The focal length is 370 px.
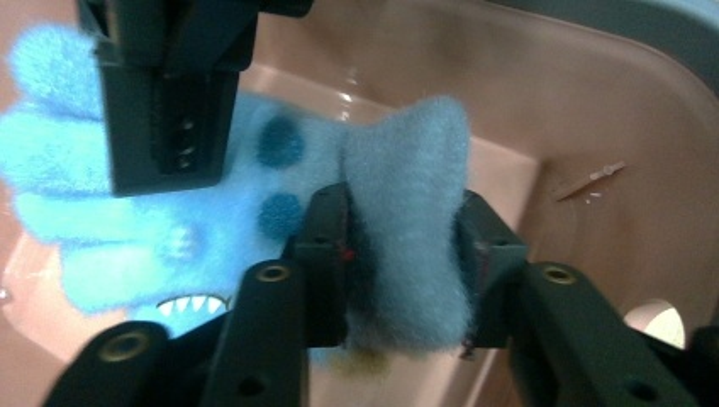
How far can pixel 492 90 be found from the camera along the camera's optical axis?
0.126 metres

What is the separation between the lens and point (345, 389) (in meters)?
0.150

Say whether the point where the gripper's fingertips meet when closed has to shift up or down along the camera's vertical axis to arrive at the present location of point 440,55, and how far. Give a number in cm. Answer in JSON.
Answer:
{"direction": "up", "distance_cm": 5.7}

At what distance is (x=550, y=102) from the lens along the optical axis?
0.384 ft

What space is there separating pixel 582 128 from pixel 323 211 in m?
0.093

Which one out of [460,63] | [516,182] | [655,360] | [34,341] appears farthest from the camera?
[34,341]

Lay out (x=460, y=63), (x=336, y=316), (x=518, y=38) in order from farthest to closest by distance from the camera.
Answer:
1. (x=460, y=63)
2. (x=518, y=38)
3. (x=336, y=316)

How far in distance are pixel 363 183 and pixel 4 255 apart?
21.0cm

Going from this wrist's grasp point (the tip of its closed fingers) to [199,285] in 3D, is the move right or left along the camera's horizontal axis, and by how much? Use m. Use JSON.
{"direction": "left", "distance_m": 0.057}

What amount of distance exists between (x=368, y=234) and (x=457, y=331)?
29 millimetres

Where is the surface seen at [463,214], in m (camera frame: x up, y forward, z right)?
(-0.002, 0.085, 0.024)

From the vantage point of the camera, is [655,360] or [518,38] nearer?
[655,360]

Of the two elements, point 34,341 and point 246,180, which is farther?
point 34,341

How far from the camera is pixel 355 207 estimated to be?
9.3 centimetres

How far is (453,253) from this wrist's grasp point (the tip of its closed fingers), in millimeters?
35

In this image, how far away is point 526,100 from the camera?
0.403ft

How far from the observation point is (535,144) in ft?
0.480

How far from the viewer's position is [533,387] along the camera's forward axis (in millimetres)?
64

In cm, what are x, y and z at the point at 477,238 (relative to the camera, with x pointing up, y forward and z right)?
(-0.7, 7.6, 2.4)

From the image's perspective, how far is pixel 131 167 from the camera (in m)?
0.079

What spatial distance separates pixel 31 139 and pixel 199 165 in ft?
0.134

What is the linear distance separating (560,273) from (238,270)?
0.277 feet

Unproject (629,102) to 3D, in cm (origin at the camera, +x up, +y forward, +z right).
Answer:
(2.7, 9.7, 7.2)

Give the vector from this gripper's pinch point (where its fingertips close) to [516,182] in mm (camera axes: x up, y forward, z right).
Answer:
(17, 40, 56)

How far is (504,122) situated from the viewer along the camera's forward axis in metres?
0.142

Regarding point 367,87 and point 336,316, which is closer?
point 336,316

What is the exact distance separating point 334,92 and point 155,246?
0.352 ft
